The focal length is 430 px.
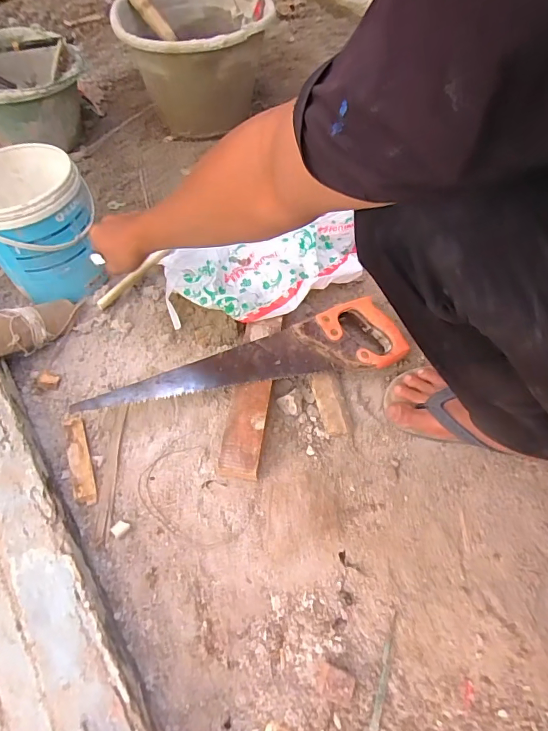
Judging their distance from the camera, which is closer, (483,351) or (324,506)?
(483,351)

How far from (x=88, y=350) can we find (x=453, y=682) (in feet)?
2.075

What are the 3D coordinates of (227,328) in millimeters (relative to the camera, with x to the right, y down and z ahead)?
(-71, -56, 642)

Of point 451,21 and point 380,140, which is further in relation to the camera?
point 380,140

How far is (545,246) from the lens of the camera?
26.4 centimetres

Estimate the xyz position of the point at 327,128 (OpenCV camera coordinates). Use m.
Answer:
(0.029, -0.127, 0.227)

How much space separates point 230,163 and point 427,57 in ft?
0.579

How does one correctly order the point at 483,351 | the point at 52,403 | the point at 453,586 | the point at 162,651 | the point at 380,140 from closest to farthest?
1. the point at 380,140
2. the point at 483,351
3. the point at 162,651
4. the point at 453,586
5. the point at 52,403

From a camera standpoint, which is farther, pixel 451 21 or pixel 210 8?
pixel 210 8

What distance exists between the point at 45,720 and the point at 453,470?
20.54 inches

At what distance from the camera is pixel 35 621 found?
0.432 metres

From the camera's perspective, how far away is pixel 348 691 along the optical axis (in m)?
0.453

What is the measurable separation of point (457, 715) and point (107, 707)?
13.94 inches

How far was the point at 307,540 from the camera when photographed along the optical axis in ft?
1.694

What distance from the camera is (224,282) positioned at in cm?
62.7

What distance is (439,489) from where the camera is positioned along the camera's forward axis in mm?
569

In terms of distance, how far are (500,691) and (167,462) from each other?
447 mm

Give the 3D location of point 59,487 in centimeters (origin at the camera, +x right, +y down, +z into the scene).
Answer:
(-27.7, 15.7, 54.7)

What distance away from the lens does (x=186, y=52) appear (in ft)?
2.331

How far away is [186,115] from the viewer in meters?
0.858

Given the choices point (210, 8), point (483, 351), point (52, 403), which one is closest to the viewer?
point (483, 351)

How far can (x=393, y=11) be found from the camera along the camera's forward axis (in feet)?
0.604

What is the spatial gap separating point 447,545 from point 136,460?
40.9 centimetres
